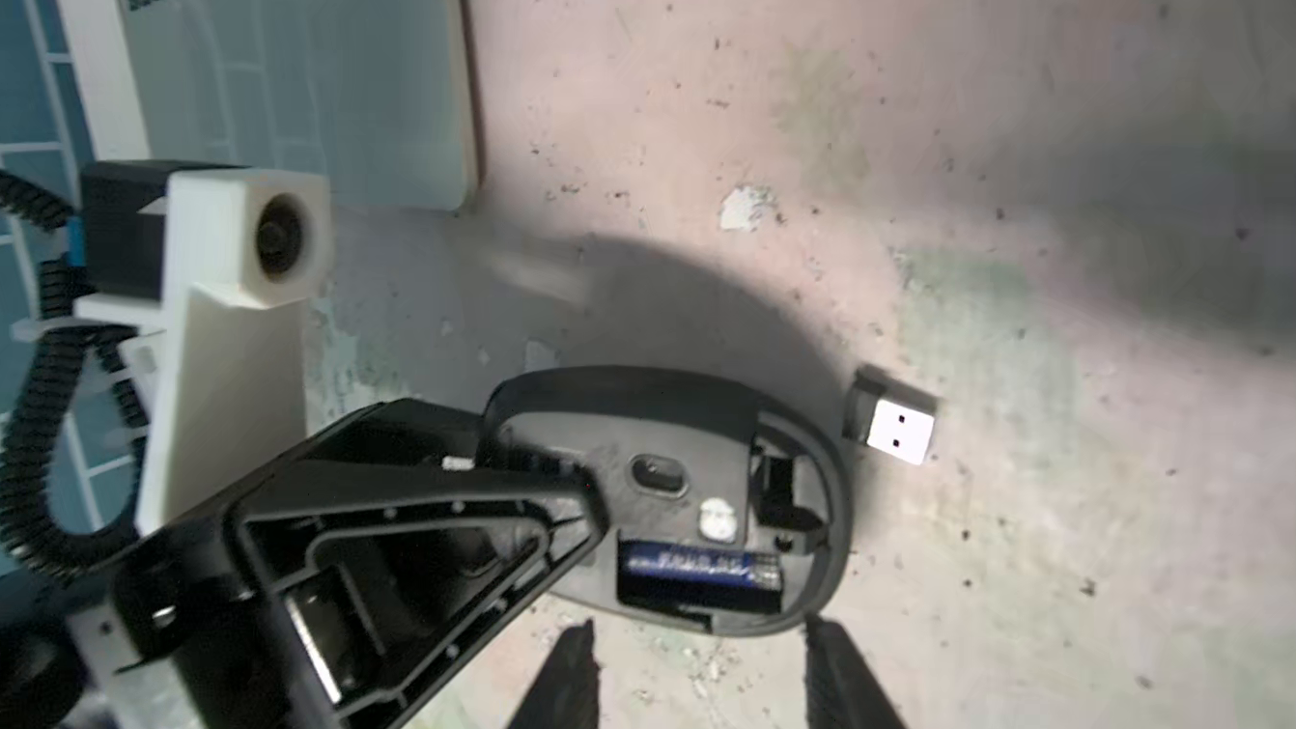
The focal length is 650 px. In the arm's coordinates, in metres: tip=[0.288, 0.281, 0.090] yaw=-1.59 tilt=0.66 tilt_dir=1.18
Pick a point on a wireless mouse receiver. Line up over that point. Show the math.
Wireless mouse receiver: pixel (891, 425)
Going straight down, the gripper lands at: (885, 437)
Gap right in the image ≈ 0.001 m
Gap up in the image ≈ 0.003 m
Image right, in the arm's axes = (cos(yaw), sin(yaw)) = (cos(-1.59), sin(-1.59)) = (-0.019, -1.000)
Image up, in the arm's axes = (-sin(yaw), cos(yaw)) = (1.000, -0.019)
Move = gap right × image right + gap up × image up = 0.001 × (-0.019, -1.000) + 0.003 × (1.000, -0.019) = (0.003, -0.001) m
Goal = tip + move = (0.288, 0.281) + (0.003, -0.001) = (0.291, 0.280) m
Distance to move = √(0.003² + (-0.001)²) = 0.003 m
Lined up already (within 0.02 m)? 0.003 < 0.02, so yes
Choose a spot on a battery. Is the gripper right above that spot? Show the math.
Battery: pixel (698, 570)
Going straight down, the gripper lands at: (885, 437)
Gap right in the image ≈ -0.034 m
Gap up in the image ≈ -0.033 m
Image right, in the arm's axes = (cos(yaw), sin(yaw)) = (cos(-1.59), sin(-1.59)) = (-0.019, -1.000)
Image up, in the arm's axes = (-sin(yaw), cos(yaw)) = (1.000, -0.019)
Move = gap right × image right + gap up × image up = -0.034 × (-0.019, -1.000) + (-0.033) × (1.000, -0.019) = (-0.032, 0.035) m
Goal = tip + move = (0.288, 0.281) + (-0.032, 0.035) = (0.256, 0.316) m
Distance to move = √((-0.032)² + 0.035²) = 0.047 m
Lined up (within 0.02 m)? 0.047 ≥ 0.02, so no
